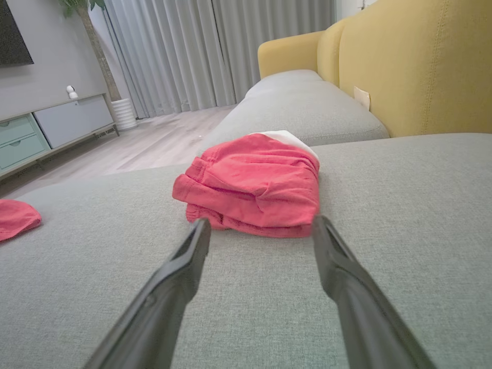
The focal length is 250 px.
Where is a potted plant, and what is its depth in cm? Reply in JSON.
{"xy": [124, 104], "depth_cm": 319.6}
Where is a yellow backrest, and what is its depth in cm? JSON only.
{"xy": [458, 63], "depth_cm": 48.9}
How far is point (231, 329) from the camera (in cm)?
18.7
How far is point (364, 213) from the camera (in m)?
0.262
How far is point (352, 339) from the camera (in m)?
0.068
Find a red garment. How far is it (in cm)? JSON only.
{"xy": [247, 186], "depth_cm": 23.8}
